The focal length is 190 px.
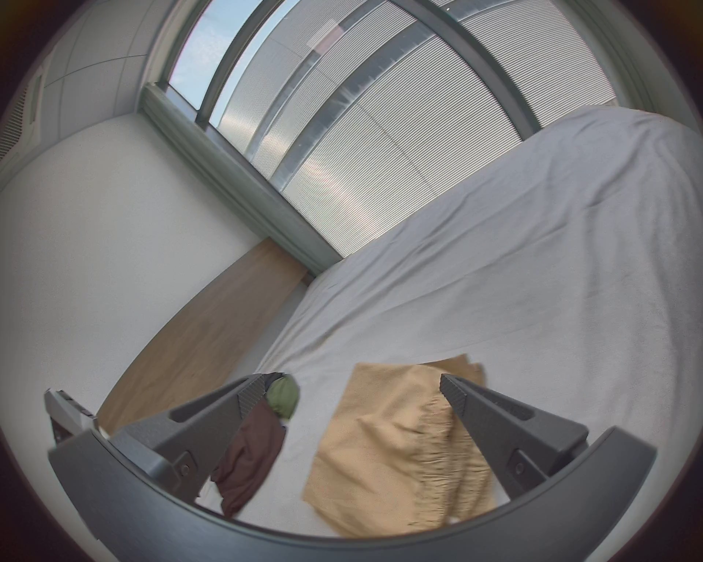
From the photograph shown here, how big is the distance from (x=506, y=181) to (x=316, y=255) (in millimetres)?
1120

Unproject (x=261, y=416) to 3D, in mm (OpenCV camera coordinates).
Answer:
(-237, 357, 410)

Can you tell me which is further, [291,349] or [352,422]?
[291,349]

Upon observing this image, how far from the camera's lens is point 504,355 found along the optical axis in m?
0.182

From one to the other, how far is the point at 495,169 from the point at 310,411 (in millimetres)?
988

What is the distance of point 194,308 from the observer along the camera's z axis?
79.8 centimetres

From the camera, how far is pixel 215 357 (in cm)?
76.5

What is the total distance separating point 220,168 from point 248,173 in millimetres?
215

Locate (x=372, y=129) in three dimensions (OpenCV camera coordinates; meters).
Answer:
(0.116, -0.802, 0.840)

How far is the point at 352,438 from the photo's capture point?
19.9 centimetres

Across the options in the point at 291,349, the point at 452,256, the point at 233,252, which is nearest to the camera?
the point at 452,256

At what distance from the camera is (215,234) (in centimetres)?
110.8

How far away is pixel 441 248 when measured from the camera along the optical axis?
46.5 cm

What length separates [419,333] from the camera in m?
0.318

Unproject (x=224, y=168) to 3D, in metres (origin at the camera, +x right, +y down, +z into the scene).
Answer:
(-0.846, -0.756, 1.015)

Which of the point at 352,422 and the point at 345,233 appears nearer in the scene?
the point at 352,422

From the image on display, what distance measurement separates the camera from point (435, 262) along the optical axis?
0.441 meters

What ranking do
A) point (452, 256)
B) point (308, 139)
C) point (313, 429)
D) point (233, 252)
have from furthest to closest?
1. point (233, 252)
2. point (308, 139)
3. point (452, 256)
4. point (313, 429)

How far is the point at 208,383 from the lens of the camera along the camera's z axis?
687 millimetres

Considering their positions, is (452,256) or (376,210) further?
(376,210)

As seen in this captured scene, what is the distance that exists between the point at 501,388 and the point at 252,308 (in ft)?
3.702

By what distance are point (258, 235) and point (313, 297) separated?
0.721 metres

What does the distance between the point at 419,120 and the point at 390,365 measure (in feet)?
3.578
